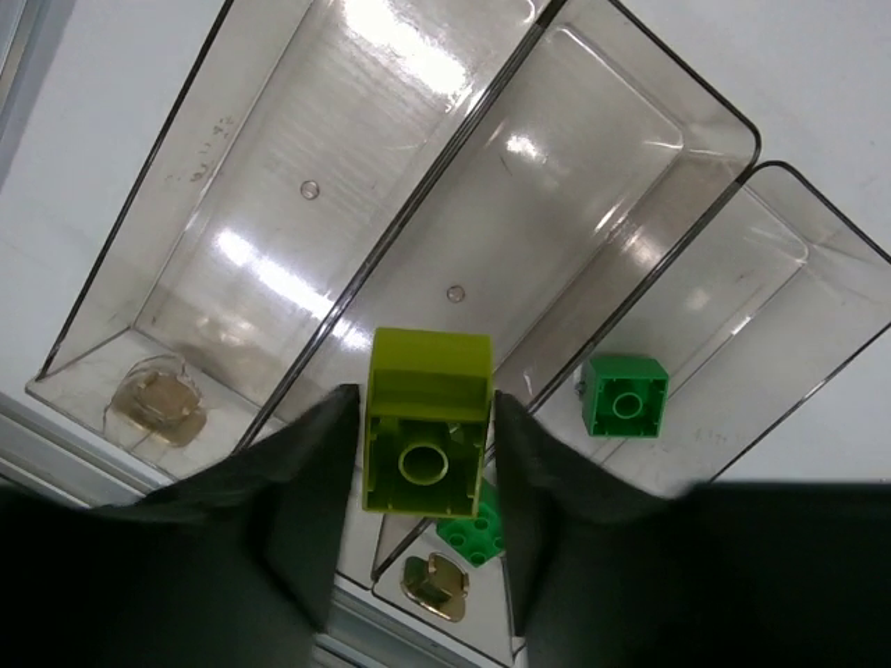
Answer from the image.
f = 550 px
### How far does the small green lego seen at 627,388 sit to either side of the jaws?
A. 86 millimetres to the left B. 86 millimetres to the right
B.

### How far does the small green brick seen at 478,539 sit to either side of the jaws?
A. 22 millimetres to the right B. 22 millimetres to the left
A.

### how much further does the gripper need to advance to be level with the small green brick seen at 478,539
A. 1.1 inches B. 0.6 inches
B.

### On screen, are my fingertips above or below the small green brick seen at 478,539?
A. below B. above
B.

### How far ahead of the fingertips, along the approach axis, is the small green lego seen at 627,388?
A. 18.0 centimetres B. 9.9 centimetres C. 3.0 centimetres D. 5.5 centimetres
D.

